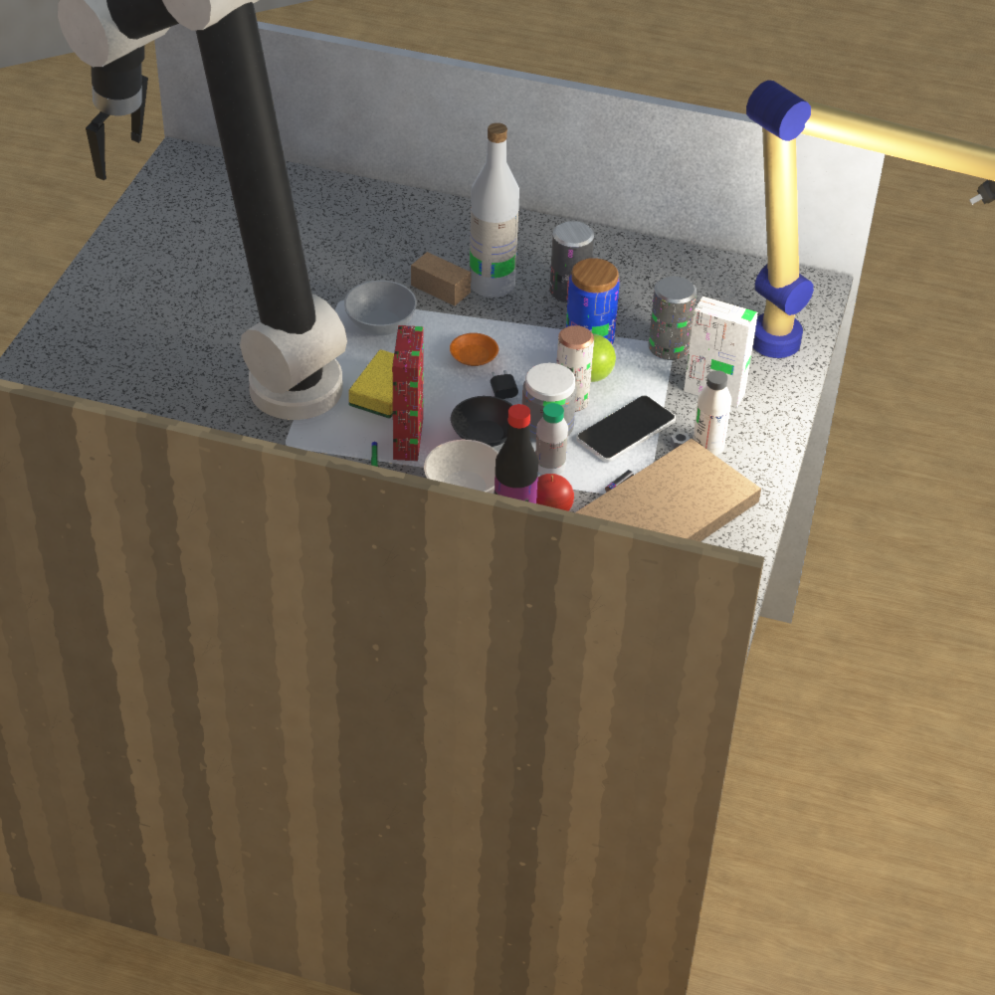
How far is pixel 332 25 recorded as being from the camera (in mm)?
5458

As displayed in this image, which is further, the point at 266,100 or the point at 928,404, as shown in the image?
the point at 928,404

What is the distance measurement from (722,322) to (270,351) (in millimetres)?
674

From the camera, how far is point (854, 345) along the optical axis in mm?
4544

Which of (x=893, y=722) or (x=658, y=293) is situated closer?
(x=658, y=293)

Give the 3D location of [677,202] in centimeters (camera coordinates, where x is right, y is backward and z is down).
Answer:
(30.1, -332.6, -49.4)

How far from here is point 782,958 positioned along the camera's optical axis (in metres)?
3.38

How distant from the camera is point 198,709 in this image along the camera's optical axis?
113.92 inches

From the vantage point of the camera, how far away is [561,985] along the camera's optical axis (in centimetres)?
310.7

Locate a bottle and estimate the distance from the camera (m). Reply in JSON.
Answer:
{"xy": [494, 221], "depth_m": 3.127}

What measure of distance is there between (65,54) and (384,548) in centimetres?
321.3

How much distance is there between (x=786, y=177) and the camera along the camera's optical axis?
9.447ft

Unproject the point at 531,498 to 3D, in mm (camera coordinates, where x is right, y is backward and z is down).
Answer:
(48, -2782, 2)

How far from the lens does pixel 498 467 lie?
9.008 feet

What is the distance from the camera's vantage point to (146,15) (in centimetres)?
271.8

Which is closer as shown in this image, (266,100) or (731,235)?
(266,100)

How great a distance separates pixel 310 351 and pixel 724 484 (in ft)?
2.10

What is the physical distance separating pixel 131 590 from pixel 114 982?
890mm
